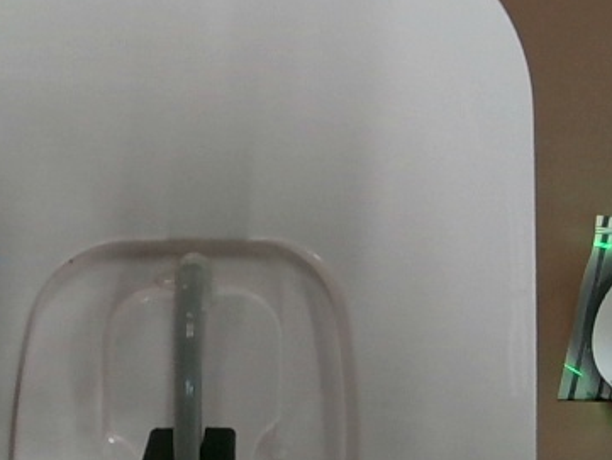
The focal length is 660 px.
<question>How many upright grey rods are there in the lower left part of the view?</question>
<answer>Just one</answer>
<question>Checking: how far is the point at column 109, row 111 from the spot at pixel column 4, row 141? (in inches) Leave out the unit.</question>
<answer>1.2</answer>
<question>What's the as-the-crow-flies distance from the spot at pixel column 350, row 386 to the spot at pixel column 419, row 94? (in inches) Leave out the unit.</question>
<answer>3.8</answer>
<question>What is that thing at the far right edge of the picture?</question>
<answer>It's a partly visible silvery, grey object with a white rounded part on it, though I can't tell exactly what it is.</answer>
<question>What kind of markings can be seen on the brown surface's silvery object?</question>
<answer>Bright green lines and dark stripes</answer>
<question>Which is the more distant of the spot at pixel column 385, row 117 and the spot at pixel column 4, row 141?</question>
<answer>spot at pixel column 385, row 117</answer>
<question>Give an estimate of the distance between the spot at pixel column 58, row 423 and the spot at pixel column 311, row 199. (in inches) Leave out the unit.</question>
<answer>4.1</answer>
